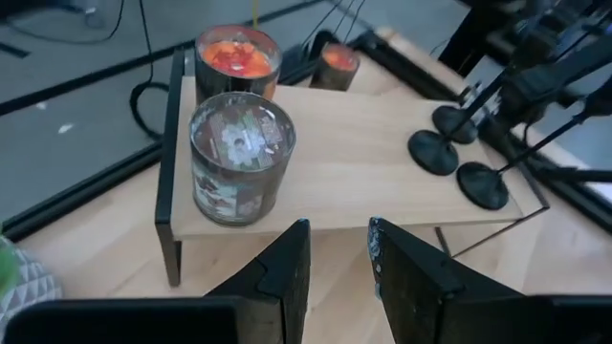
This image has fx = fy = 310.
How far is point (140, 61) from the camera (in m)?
1.689
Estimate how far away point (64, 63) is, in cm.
155.9
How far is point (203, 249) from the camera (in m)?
0.399
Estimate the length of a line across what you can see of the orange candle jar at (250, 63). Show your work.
Actual span ≈ 7.3 cm
Edges: (195, 65), (280, 62)
Apparent span = sqrt((280 - 195)^2 + (65 - 62)^2) = 85 px
